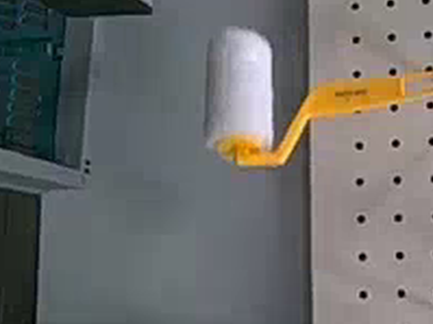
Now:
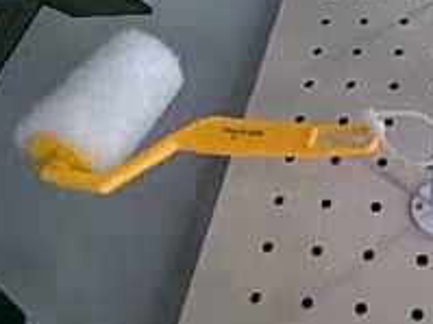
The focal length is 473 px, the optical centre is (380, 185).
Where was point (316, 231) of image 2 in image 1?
[391, 129]
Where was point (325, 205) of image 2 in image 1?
[393, 109]
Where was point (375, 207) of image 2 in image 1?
[430, 105]
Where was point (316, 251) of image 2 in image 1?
[395, 143]
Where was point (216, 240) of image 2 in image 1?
[319, 146]
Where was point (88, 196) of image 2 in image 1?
[191, 122]
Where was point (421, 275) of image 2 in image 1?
out of view
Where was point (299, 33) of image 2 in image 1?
out of view
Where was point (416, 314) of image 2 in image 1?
out of view
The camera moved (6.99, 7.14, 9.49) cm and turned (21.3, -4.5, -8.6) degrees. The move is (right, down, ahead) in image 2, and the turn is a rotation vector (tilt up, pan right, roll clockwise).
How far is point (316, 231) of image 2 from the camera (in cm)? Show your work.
Match in image 1: (391, 129)
Lens distortion: small
With the camera's turn undone = (391, 129) rotated by (-21.3, 4.5, 8.6) degrees = (424, 313)
Disparity in x = 424 - 316 = 108 px
Pixels from centre = 424 - 380 = 44 px
Depth = (focal length * move right - pixels from centre * move ahead) / disparity = (473 * 6.99 - 44 * 9.49) / 108 = (3306.27 - 417.56) / 108 = 2888.71 / 108 = 26.7 cm
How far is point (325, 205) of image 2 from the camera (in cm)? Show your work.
Match in image 1: (393, 109)
Lens distortion: small
With the camera's turn undone = (393, 109) rotated by (-21.3, 4.5, 8.6) degrees = (429, 292)
Disparity in x = 429 - 325 = 104 px
Pixels from centre = 429 - 380 = 49 px
Depth = (focal length * move right - pixels from centre * move ahead) / disparity = (473 * 6.99 - 49 * 9.49) / 104 = (3306.27 - 465.01) / 104 = 2841.26 / 104 = 27.3 cm
